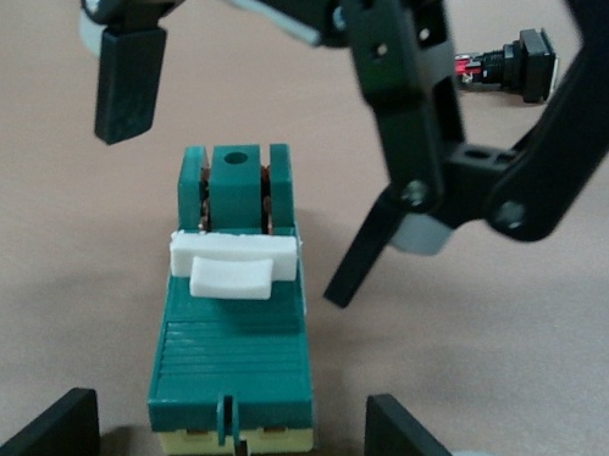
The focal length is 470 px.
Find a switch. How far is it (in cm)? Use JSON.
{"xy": [233, 349], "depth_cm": 13.3}
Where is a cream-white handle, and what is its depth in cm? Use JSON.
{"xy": [233, 266], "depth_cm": 13.7}
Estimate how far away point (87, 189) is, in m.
0.252
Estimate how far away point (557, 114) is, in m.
0.095
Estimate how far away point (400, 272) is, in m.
0.197
